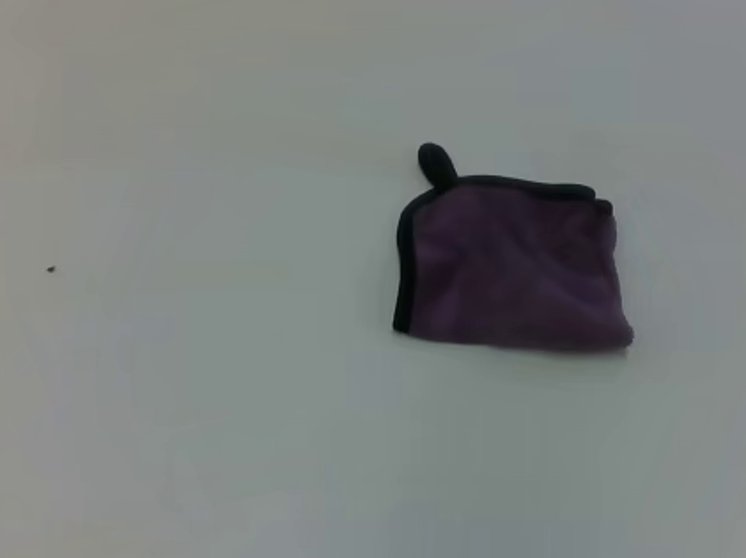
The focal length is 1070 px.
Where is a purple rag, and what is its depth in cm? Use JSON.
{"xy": [505, 259], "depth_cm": 58.6}
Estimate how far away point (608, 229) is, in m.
0.609
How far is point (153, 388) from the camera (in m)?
0.550
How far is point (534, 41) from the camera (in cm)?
71.0
